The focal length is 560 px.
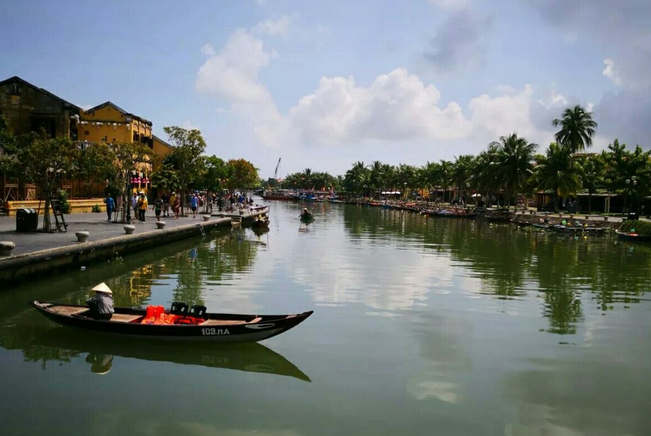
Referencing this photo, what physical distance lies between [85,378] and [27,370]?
1.39m

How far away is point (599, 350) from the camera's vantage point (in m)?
13.7

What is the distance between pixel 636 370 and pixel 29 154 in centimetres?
2523

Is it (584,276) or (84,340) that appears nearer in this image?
(84,340)

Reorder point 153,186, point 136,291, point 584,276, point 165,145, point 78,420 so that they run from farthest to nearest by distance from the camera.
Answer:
point 165,145 → point 153,186 → point 584,276 → point 136,291 → point 78,420

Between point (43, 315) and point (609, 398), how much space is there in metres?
14.2

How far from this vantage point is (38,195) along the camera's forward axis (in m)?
42.1

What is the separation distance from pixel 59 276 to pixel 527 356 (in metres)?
17.5

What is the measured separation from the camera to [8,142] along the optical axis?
4517 centimetres

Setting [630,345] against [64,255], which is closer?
[630,345]

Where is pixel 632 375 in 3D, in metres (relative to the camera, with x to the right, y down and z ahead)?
(6.59, 3.38, 11.85)

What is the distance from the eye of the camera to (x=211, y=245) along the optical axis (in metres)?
36.3

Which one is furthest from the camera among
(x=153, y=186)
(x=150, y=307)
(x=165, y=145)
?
(x=165, y=145)

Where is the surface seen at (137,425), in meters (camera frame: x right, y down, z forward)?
(-3.01, 3.32, 8.93)

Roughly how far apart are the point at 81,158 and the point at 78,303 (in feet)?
41.1

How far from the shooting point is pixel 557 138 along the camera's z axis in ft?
244

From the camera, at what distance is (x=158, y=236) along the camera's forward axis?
1270 inches

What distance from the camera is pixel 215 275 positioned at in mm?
24059

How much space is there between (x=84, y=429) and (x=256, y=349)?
15.4 feet

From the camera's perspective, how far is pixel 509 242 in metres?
43.9

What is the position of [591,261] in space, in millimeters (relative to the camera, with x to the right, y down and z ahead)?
(15539, 2530, 32376)

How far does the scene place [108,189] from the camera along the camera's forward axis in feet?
130

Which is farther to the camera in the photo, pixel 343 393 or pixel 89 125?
pixel 89 125
